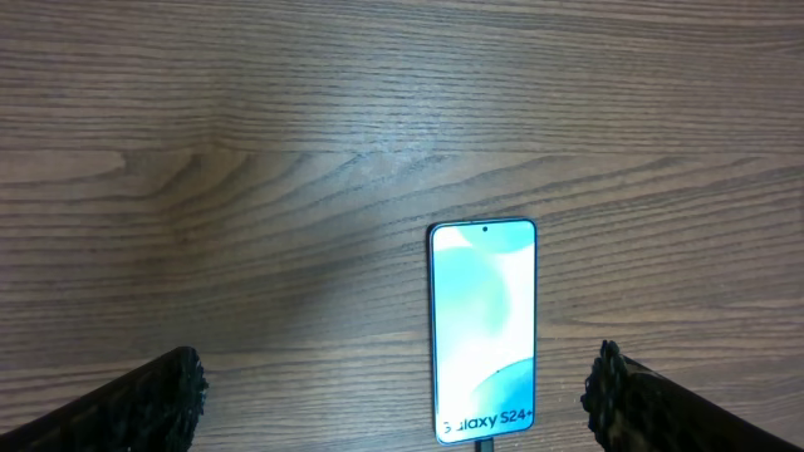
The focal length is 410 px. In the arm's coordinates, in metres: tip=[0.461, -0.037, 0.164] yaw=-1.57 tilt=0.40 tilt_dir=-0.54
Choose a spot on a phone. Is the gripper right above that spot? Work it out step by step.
Phone: pixel (481, 251)
Where the gripper would land: (343, 249)
Offset right in the image ≈ 0.090 m
Offset up in the image ≈ -0.001 m
Image right, in the arm's axes = (cos(yaw), sin(yaw)) = (cos(-1.57), sin(-1.57)) = (0.001, -1.000)
Image up, in the arm's axes = (-sin(yaw), cos(yaw)) = (1.000, 0.001)
Move = offset right · image right + offset up · image up = 0.090 · (0.001, -1.000) + (-0.001) · (1.000, 0.001) = (-0.001, -0.090) m
New position = tip + move = (0.461, -0.037) + (-0.001, -0.090) = (0.460, -0.127) m
Length of the move = √((-0.001)² + (-0.090)²) = 0.090 m
Lined up (within 0.02 m)? 0.090 ≥ 0.02, so no
